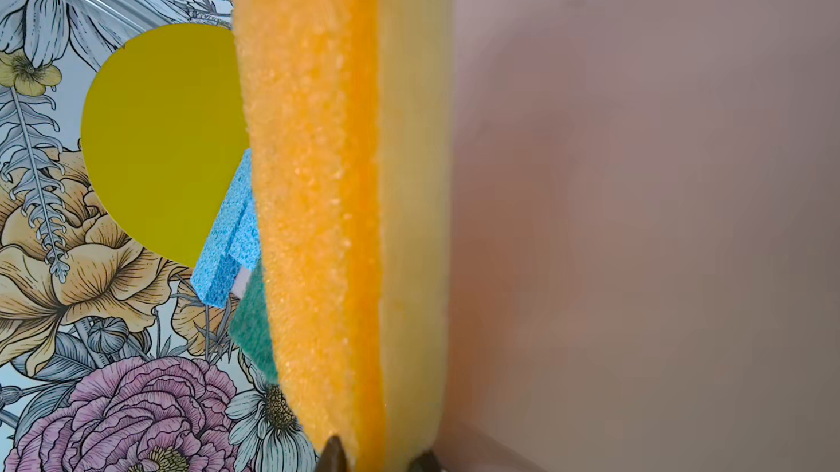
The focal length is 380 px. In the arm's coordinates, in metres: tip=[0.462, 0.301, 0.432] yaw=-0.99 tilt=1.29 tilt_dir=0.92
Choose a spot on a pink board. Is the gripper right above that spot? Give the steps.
Pink board: pixel (668, 168)
Going straight down, the gripper lands at: (416, 463)
Gap right in the image ≈ 0.079 m
Gap up in the image ≈ 0.038 m
Image right, in the arm's axes = (cos(yaw), sin(yaw)) = (cos(-0.99), sin(-0.99)) = (0.549, -0.836)
Image up, in the arm's axes = (-sin(yaw), cos(yaw)) = (0.836, 0.549)
Move = gap right × image right + gap up × image up = 0.079 × (0.549, -0.836) + 0.038 × (0.836, 0.549) = (0.075, -0.045) m
Target = tip + move = (0.462, 0.301) + (0.075, -0.045) = (0.537, 0.256) m
Distance to move = √(0.075² + (-0.045)²) = 0.087 m
Lined up (within 0.02 m)? 0.087 ≥ 0.02, so no
